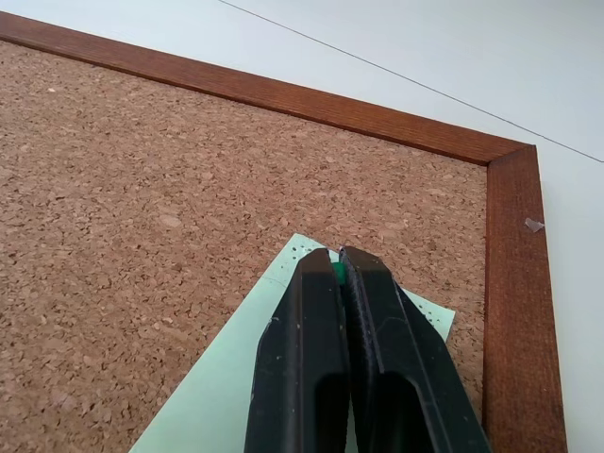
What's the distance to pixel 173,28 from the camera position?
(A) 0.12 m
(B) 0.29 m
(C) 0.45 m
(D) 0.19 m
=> (D)
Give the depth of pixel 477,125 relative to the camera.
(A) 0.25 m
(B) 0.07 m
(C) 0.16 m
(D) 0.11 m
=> (C)
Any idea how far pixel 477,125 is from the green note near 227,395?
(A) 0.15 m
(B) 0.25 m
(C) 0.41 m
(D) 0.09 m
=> (A)
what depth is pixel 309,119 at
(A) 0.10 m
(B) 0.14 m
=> (B)
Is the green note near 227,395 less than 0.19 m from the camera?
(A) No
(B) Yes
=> (B)
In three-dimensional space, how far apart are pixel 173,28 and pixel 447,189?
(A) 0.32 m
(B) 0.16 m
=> (B)
